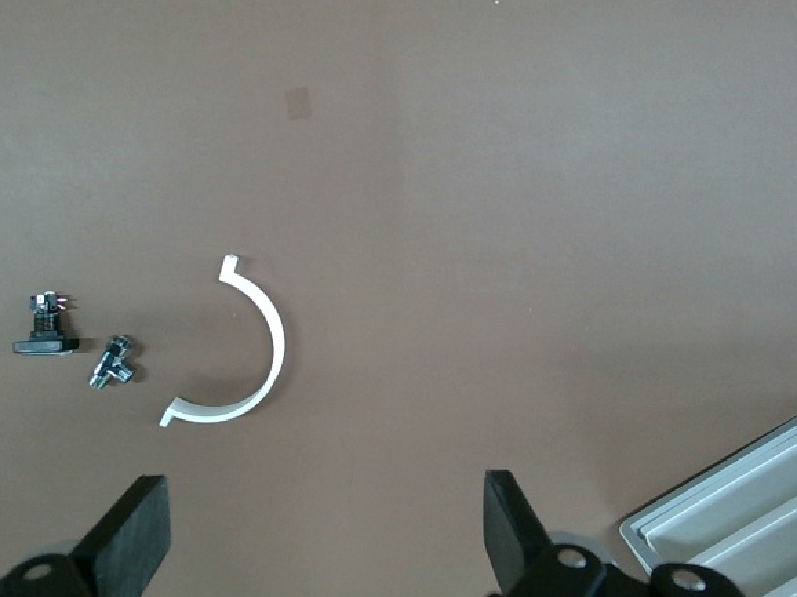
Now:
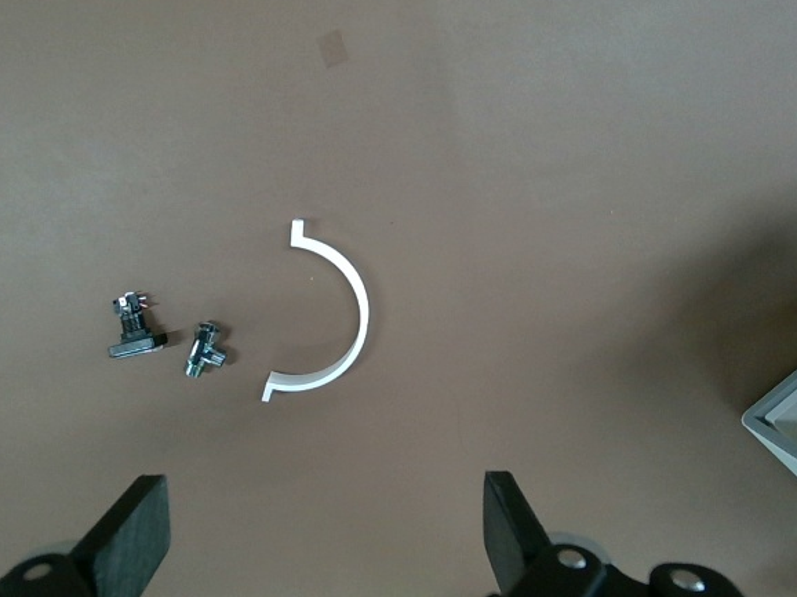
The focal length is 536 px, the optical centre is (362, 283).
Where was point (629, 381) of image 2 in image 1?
[520, 472]
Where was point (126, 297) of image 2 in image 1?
[45, 295]
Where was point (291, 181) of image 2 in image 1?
[233, 217]
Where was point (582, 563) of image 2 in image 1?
on the gripper
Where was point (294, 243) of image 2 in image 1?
[222, 277]
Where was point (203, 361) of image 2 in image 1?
[109, 374]
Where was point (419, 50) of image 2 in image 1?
[379, 122]
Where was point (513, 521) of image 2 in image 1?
on the gripper
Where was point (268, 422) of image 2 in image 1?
[162, 449]
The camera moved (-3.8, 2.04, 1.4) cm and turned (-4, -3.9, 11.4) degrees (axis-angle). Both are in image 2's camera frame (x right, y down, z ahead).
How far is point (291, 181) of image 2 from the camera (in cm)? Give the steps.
Match in image 1: (233, 217)
Lens distortion: small
Corrected for the turn = (233, 217) rotated by (4, 3.9, -11.4) degrees = (256, 203)
Shift in x = 256 - 291 = -35 px
Pixels from centre = 256 - 362 = -106 px
Depth = (focal length * move right - pixels from centre * move ahead) / shift = (536 * (-3.8) - (-106) * 1.4) / (-35) = (-2036.8 - (-148.4)) / (-35) = -1888.4 / (-35) = 54.0 cm
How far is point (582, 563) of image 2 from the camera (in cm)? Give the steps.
Match in image 1: it moves with the camera, so can't triangulate
Depth: about 10.2 cm
